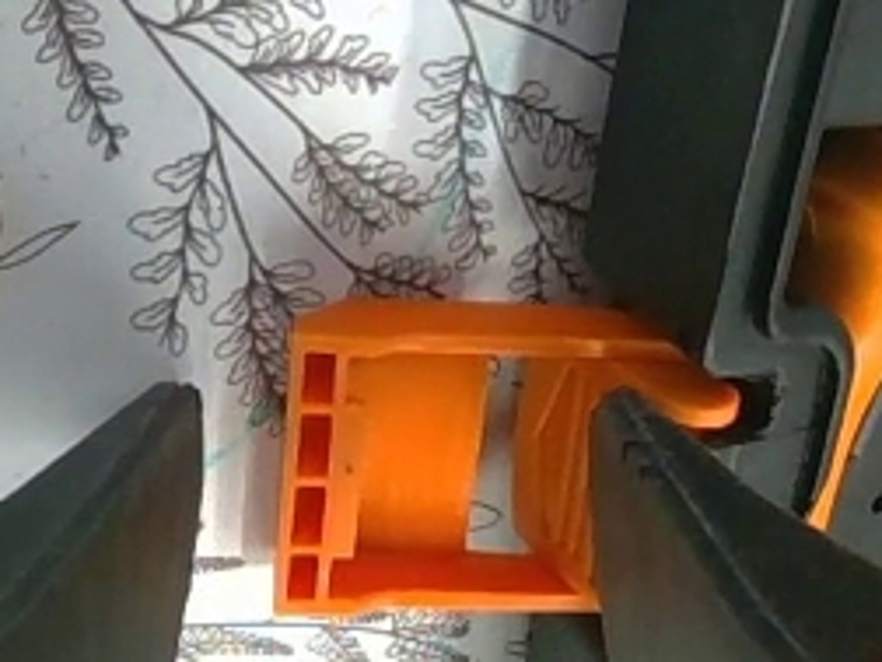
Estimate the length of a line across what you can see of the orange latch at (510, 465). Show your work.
Physical span ≈ 3.6 cm
Opposite edges: (505, 611), (516, 306)
Span in the image = √((516 - 505)² + (611 - 306)²) = 305 px
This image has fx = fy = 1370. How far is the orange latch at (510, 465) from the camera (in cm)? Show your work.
Distance from the camera = focal length · physical span / span in the image = 1370 · 3.6 / 305 = 16.2 cm
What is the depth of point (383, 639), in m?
0.177
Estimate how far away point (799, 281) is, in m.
0.154
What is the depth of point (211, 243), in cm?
14.5
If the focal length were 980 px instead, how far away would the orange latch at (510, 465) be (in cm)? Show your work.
Distance from the camera = focal length · physical span / span in the image = 980 · 3.6 / 305 = 11.6 cm
